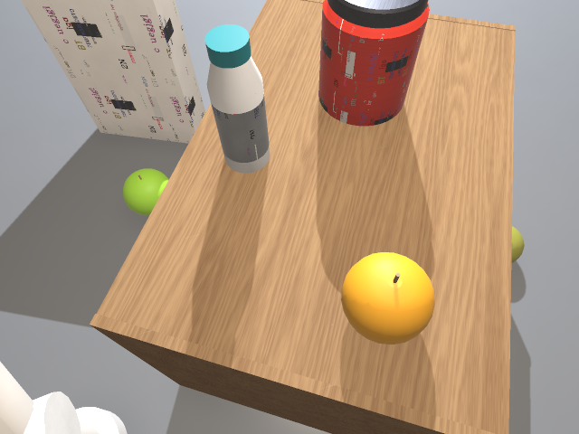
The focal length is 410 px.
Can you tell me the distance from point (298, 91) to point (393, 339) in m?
0.27

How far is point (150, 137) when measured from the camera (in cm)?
74.3

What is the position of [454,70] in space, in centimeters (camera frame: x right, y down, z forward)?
(17.5, -15.6, 43.6)

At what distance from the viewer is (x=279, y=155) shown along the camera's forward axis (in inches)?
15.04

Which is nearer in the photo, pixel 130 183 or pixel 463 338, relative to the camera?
pixel 463 338

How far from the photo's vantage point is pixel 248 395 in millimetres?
400

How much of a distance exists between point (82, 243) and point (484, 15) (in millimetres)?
937

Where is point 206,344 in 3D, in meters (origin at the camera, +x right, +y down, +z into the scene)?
(-0.059, 0.091, 0.293)

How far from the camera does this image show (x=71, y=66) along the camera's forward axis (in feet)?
2.06

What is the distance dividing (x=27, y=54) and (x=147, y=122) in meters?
0.40

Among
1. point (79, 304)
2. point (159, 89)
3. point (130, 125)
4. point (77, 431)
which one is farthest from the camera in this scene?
point (130, 125)

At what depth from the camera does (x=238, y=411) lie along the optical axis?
0.51 metres

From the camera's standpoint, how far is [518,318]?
1.836ft

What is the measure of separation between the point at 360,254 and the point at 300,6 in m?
0.34

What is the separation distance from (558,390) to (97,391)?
0.58 meters

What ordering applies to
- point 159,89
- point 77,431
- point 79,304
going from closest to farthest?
point 77,431
point 79,304
point 159,89

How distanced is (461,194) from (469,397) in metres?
0.16

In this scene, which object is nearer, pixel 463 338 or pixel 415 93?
pixel 463 338

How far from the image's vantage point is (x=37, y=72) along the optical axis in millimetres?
849

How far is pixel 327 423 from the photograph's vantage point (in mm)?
411

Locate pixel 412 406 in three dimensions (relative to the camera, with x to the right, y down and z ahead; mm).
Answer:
(80, 124, 269)

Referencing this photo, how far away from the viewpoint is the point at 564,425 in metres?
0.49
